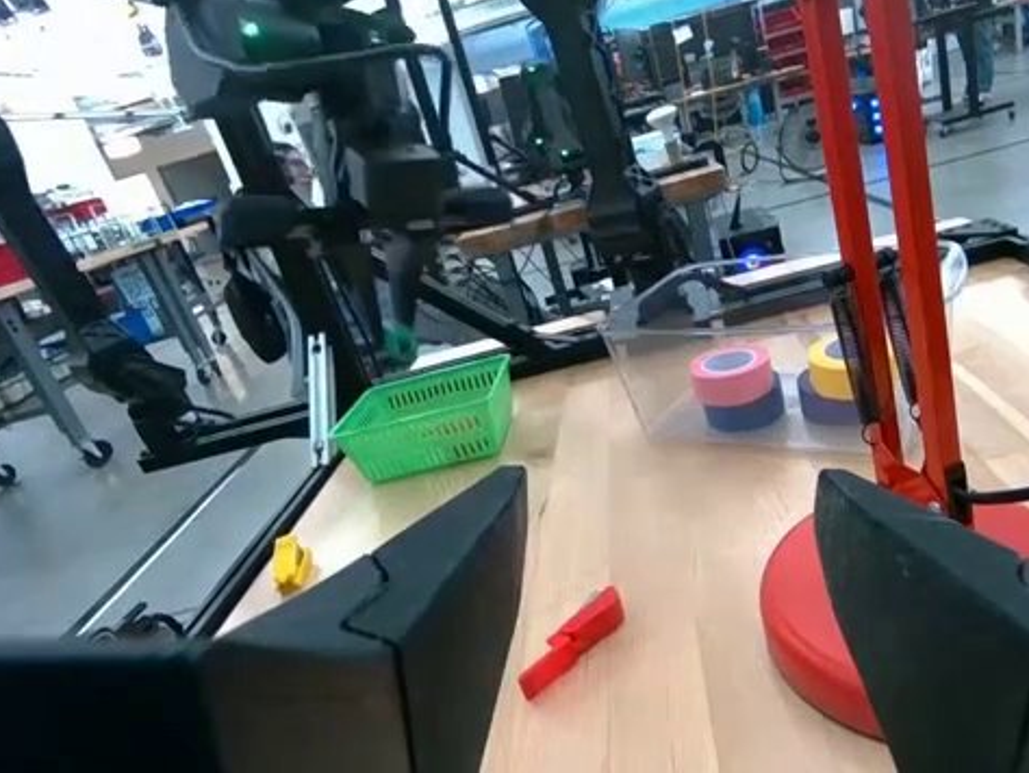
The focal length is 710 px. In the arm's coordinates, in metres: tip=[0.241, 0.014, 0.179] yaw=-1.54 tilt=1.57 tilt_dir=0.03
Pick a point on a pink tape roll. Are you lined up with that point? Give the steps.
Pink tape roll: pixel (732, 370)
Going straight down, the gripper lands: below the picture
Offset right in the picture ≈ 0.041 m
Offset up in the picture ≈ 0.354 m
Picture right, in the arm's axes = (cos(yaw), sin(yaw)) = (cos(-1.54), sin(-1.54)) = (0.031, -1.000)
Picture up, in the arm's axes = (-sin(yaw), cos(yaw)) = (1.000, 0.031)
Move = offset right × picture right + offset up × picture up = 0.041 × (0.031, -1.000) + 0.354 × (1.000, 0.031) = (0.355, -0.030) m
Goal = tip + move = (0.241, 0.014) + (0.355, -0.030) = (0.596, -0.016) m
Distance to move = √(0.355² + (-0.030)²) = 0.356 m
Lined up (within 0.02 m)? 0.356 ≥ 0.02, so no
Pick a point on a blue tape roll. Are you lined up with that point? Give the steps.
Blue tape roll: pixel (752, 415)
Going straight down, the gripper lands: below the picture
Offset right in the picture ≈ 0.047 m
Offset up in the picture ≈ 0.358 m
Picture right, in the arm's axes = (cos(yaw), sin(yaw)) = (cos(-1.54), sin(-1.54)) = (0.031, -1.000)
Picture up, in the arm's axes = (-sin(yaw), cos(yaw)) = (1.000, 0.031)
Move = offset right × picture right + offset up × picture up = 0.047 × (0.031, -1.000) + 0.358 × (1.000, 0.031) = (0.359, -0.036) m
Goal = tip + move = (0.241, 0.014) + (0.359, -0.036) = (0.600, -0.022) m
Distance to move = √(0.359² + (-0.036)²) = 0.361 m
Lined up (within 0.02 m)? 0.361 ≥ 0.02, so no
